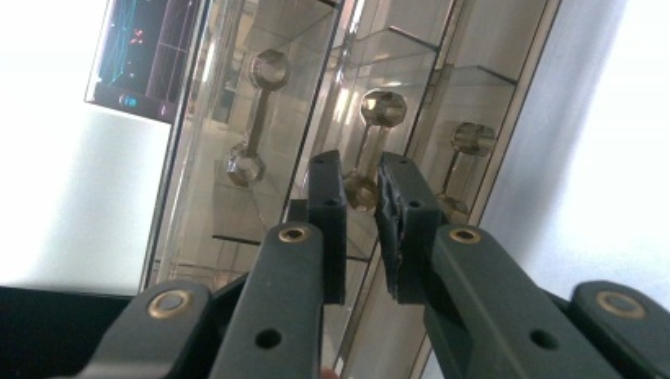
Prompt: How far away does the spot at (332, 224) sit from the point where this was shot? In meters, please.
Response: 0.082m

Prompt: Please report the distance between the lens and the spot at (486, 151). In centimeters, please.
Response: 10.1cm

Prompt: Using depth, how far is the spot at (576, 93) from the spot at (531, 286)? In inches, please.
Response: 3.0in

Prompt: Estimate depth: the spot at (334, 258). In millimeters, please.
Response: 84mm

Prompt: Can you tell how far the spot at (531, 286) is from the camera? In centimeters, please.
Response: 6.0cm

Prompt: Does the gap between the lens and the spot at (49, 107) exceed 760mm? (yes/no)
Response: yes

